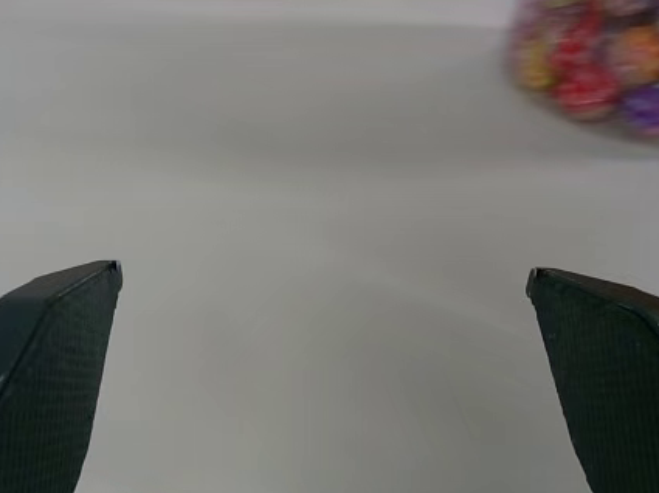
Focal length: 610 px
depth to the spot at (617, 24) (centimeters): 26.7
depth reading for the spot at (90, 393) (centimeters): 8.6
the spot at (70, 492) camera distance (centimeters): 7.6
